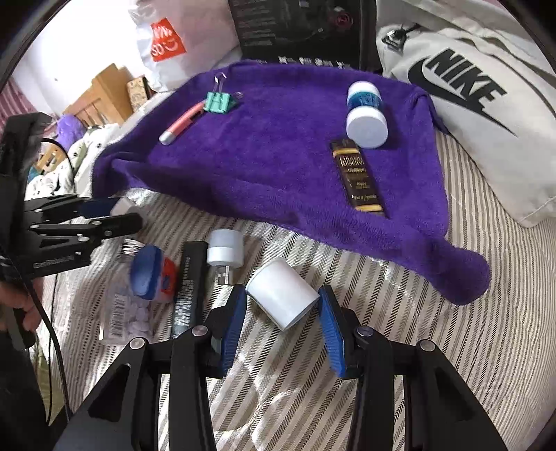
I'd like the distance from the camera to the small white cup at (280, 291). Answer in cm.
It's 10.4 cm away.
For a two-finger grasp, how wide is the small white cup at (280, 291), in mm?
That'd be about 33 mm.
